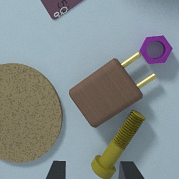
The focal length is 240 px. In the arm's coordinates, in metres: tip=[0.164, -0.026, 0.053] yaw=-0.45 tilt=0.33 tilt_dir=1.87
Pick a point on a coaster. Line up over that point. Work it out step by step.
Coaster: pixel (15, 112)
Where the gripper would land: (107, 118)
Error right in the image ≈ -0.078 m
Error up in the image ≈ 0.000 m
Image right, in the arm's axes = (cos(yaw), sin(yaw)) = (cos(-0.45), sin(-0.45)) = (0.900, -0.435)
Image up, in the arm's axes = (-sin(yaw), cos(yaw)) = (0.435, 0.900)
Move = error right × image right + error up × image up = -0.078 × (0.900, -0.435) + 0.000 × (0.435, 0.900) = (-0.070, 0.034) m
New position = tip + move = (0.164, -0.026) + (-0.070, 0.034) = (0.094, 0.008) m
Distance to move = √((-0.070)² + 0.034²) = 0.078 m
Lined up before moving (within 0.02 m)? 0.078 ≥ 0.02, so no
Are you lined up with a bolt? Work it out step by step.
Bolt: pixel (117, 146)
Where the gripper would land: (107, 118)
Error right in the image ≈ 0.009 m
Error up in the image ≈ -0.016 m
Image right, in the arm's axes = (cos(yaw), sin(yaw)) = (cos(-0.45), sin(-0.45)) = (0.900, -0.435)
Image up, in the arm's axes = (-sin(yaw), cos(yaw)) = (0.435, 0.900)
Move = error right × image right + error up × image up = 0.009 × (0.900, -0.435) + (-0.016) × (0.435, 0.900) = (0.001, -0.018) m
New position = tip + move = (0.164, -0.026) + (0.001, -0.018) = (0.165, -0.044) m
Distance to move = √(0.001² + (-0.018)²) = 0.018 m
Lined up (within 0.02 m)? 0.018 < 0.02, so yes
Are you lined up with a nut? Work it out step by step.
Nut: pixel (165, 49)
Where the gripper would land: (107, 118)
Error right in the image ≈ 0.041 m
Error up in the image ≈ 0.055 m
Image right, in the arm's axes = (cos(yaw), sin(yaw)) = (cos(-0.45), sin(-0.45)) = (0.900, -0.435)
Image up, in the arm's axes = (-sin(yaw), cos(yaw)) = (0.435, 0.900)
Move = error right × image right + error up × image up = 0.041 × (0.900, -0.435) + 0.055 × (0.435, 0.900) = (0.061, 0.032) m
New position = tip + move = (0.164, -0.026) + (0.061, 0.032) = (0.225, 0.006) m
Distance to move = √(0.061² + 0.032²) = 0.069 m
Lined up (within 0.02 m)? 0.069 ≥ 0.02, so no
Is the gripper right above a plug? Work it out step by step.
Plug: pixel (107, 91)
Where the gripper would land: (107, 118)
Error right in the image ≈ 0.001 m
Error up in the image ≈ 0.025 m
Image right, in the arm's axes = (cos(yaw), sin(yaw)) = (cos(-0.45), sin(-0.45)) = (0.900, -0.435)
Image up, in the arm's axes = (-sin(yaw), cos(yaw)) = (0.435, 0.900)
Move = error right × image right + error up × image up = 0.001 × (0.900, -0.435) + 0.025 × (0.435, 0.900) = (0.012, 0.022) m
New position = tip + move = (0.164, -0.026) + (0.012, 0.022) = (0.176, -0.004) m
Distance to move = √(0.012² + 0.022²) = 0.025 m
Lined up (within 0.02 m)? 0.025 ≥ 0.02, so no
